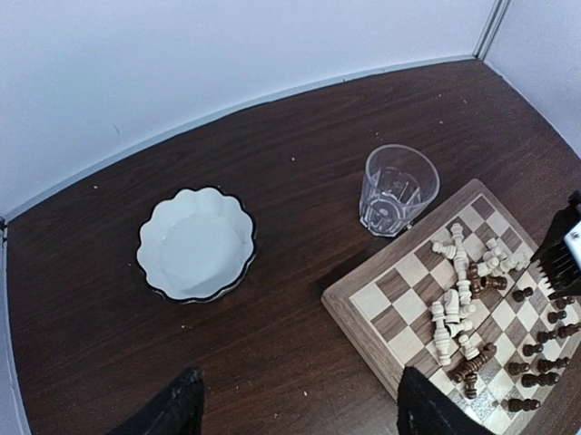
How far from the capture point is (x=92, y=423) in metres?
0.250

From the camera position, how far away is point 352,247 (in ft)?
1.202

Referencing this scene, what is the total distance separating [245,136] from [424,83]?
0.378 meters

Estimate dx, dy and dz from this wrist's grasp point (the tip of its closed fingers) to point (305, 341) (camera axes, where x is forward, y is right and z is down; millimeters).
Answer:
(220, 6, 71)

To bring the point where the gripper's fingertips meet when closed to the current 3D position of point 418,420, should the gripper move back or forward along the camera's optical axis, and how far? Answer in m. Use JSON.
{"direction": "back", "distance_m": 0.020}

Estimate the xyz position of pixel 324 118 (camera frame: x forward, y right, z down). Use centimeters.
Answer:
(47.2, 4.1, -17.4)

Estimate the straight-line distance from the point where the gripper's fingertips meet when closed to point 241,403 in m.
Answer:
0.236

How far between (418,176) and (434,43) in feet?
1.515

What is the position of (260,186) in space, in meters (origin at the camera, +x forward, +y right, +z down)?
(0.405, -0.051, -0.053)

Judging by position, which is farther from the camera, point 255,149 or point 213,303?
point 255,149

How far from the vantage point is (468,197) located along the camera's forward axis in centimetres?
37.8

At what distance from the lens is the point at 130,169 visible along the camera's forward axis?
419 mm

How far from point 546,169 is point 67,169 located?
2.848 feet

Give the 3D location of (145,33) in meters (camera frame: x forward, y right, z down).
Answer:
(0.315, -0.203, -0.256)

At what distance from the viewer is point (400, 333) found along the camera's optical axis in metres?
0.294

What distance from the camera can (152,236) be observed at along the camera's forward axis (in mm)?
333

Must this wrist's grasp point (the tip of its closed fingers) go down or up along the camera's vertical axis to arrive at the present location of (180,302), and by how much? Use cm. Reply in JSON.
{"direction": "down", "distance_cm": 2.4}

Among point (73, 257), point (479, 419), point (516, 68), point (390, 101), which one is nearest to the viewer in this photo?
point (479, 419)

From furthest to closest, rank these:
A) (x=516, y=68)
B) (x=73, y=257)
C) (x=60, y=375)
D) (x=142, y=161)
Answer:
(x=516, y=68) > (x=142, y=161) > (x=73, y=257) > (x=60, y=375)

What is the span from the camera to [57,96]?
30.8 cm

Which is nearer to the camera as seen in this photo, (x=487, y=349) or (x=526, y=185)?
(x=487, y=349)

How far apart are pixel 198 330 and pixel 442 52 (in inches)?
30.11

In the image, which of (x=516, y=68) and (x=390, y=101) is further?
(x=516, y=68)

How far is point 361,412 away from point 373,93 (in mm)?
500

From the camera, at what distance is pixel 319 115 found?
475 mm

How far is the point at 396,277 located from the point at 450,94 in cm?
43.2

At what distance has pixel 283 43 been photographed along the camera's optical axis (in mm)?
433
